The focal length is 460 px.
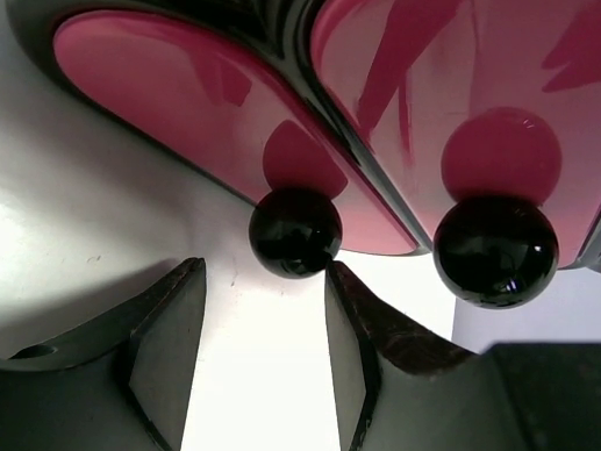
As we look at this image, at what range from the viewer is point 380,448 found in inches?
2.60

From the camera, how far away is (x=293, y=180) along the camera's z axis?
0.129m

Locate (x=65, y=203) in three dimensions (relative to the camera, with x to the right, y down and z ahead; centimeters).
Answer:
(-5.9, -0.5, 11.1)

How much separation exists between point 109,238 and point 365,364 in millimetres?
81

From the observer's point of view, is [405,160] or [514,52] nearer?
[514,52]

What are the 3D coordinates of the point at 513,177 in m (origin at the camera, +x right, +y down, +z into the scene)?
(0.046, -0.010, 0.100)

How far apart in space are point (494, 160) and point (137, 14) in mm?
73

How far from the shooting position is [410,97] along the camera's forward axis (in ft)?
0.251

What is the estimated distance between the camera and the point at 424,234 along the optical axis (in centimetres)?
16.5

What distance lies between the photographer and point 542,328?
79.3cm

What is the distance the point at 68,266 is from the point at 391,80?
0.090 m

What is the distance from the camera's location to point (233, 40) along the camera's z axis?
2.83 inches

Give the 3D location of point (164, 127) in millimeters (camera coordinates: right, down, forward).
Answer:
(-33, -24, 108)

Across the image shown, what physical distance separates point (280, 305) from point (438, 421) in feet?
0.553

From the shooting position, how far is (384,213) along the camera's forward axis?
0.487 feet

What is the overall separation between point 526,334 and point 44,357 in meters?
0.861

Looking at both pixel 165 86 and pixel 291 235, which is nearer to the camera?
pixel 165 86

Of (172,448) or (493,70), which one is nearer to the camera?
(493,70)

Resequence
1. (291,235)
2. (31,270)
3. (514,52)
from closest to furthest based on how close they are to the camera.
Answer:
(514,52), (31,270), (291,235)

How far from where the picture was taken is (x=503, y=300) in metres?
0.114

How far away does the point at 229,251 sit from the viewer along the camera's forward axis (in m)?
0.176

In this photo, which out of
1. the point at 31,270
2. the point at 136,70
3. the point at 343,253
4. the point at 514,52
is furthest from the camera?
the point at 343,253

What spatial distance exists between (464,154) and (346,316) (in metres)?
0.041
